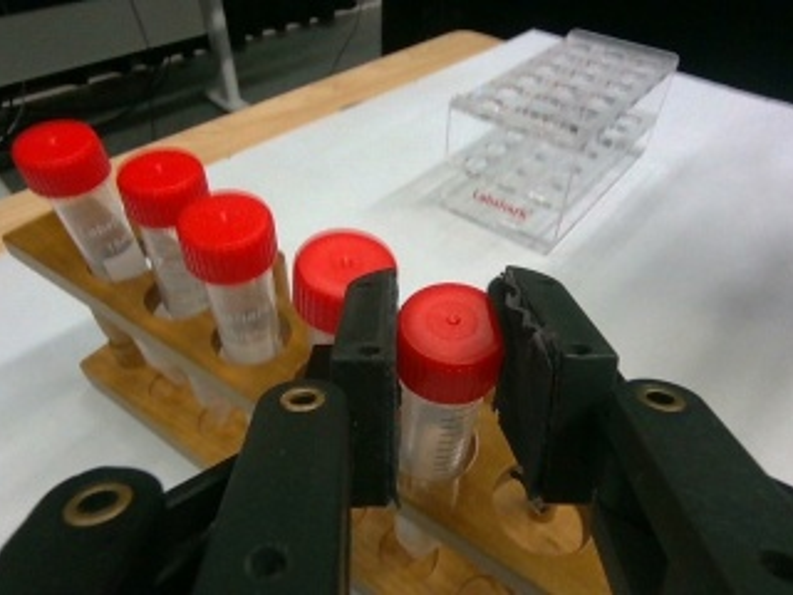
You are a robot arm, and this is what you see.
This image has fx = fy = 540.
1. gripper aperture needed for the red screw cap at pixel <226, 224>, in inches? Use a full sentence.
Side to side, the width of the red screw cap at pixel <226, 224> is about 0.8 inches.
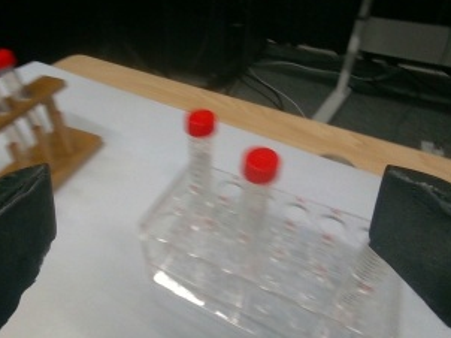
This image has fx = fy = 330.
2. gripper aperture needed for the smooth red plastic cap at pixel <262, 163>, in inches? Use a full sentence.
Side to side, the width of the smooth red plastic cap at pixel <262, 163> is about 0.7 inches.
